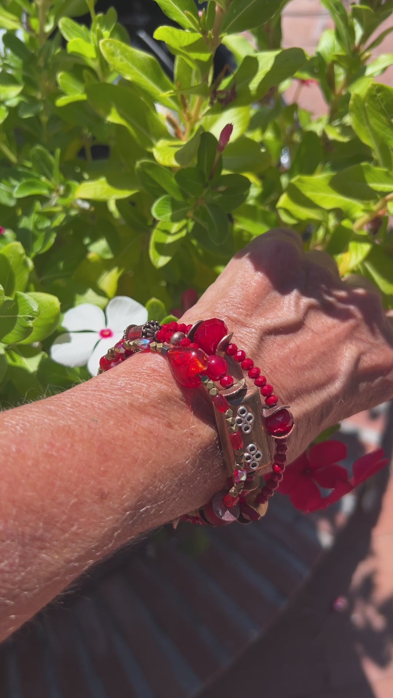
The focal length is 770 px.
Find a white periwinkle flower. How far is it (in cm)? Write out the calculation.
Position in the image: (95, 331)
Opposite edges: (53, 359), (139, 303)
Size in pixels = √((139 - 53)² + (359 - 303)²) = 103 px
True size ≈ 3.9 cm
Depth = focal length · true size / size in pixels = 770 · 3.9 / 103 = 29.2 cm
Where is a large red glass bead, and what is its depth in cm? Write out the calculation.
Position in the image: (187, 365)
Opposite edges: (176, 347), (198, 384)
Size in pixels = √((198 - 176)² + (384 - 347)²) = 43 px
True size ≈ 1.4 cm
Depth = focal length · true size / size in pixels = 770 · 1.4 / 43 = 25.1 cm
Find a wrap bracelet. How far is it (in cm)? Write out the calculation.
Position in the image: (230, 407)
Opposite edges: (174, 322), (266, 509)
Size in pixels = √((266 - 174)² + (509 - 322)²) = 208 px
True size ≈ 6.9 cm
Depth = focal length · true size / size in pixels = 770 · 6.9 / 208 = 25.5 cm
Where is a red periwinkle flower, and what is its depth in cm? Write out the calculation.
Position in the image: (326, 474)
Opposite edges: (280, 491), (382, 455)
Size in pixels = √((382 - 280)² + (491 - 455)²) = 108 px
True size ≈ 4.2 cm
Depth = focal length · true size / size in pixels = 770 · 4.2 / 108 = 29.9 cm
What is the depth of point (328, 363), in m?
0.294
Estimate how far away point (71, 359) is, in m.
0.283
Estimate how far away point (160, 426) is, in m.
0.249
